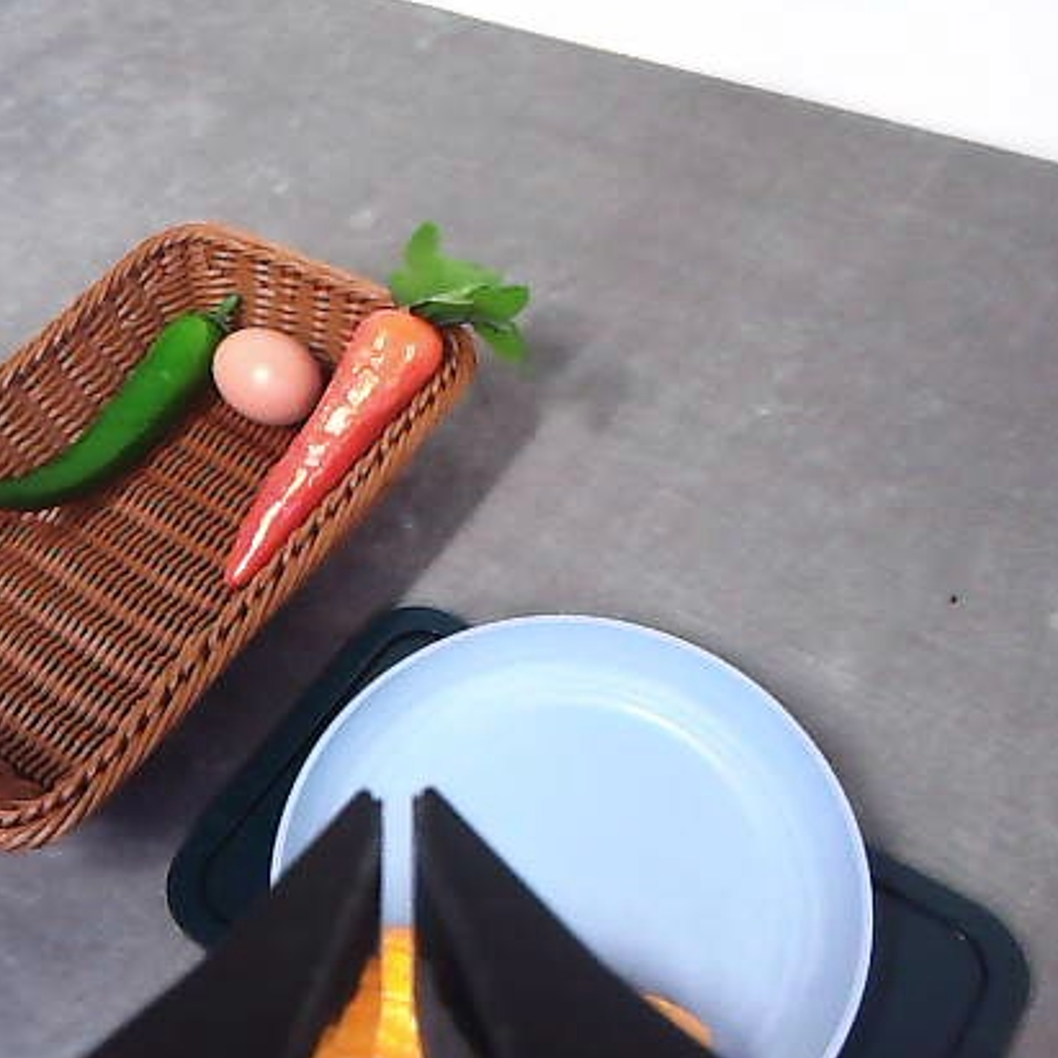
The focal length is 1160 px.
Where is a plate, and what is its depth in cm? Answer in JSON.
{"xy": [631, 773], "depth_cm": 43.5}
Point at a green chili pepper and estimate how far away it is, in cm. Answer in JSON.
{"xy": [173, 369], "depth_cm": 55.4}
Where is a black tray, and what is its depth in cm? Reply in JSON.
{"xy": [946, 997], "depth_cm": 37.7}
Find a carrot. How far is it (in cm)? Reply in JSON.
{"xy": [397, 348], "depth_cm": 48.3}
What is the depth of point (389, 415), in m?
0.482
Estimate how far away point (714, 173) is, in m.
0.649
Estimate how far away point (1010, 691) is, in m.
0.440
